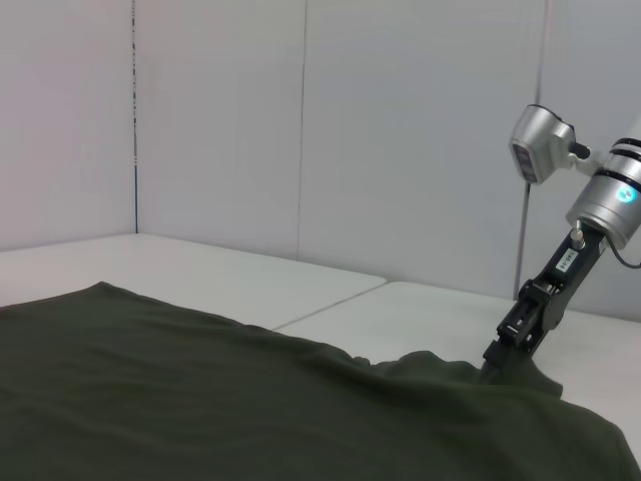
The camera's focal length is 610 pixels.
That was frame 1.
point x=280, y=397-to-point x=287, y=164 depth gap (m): 0.504
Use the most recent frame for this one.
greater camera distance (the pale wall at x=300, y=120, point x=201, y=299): pale wall at x=300, y=120
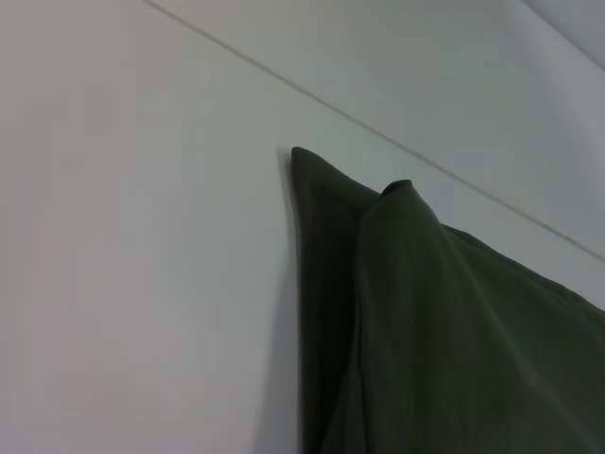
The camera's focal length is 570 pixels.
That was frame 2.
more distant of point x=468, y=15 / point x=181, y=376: point x=468, y=15
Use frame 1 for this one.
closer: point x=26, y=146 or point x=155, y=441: point x=155, y=441
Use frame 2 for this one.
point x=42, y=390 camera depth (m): 0.170
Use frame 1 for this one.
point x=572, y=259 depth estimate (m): 0.562
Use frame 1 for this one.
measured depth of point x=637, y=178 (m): 0.559
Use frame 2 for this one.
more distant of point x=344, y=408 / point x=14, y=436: point x=344, y=408
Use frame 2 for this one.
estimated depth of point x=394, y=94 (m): 0.438
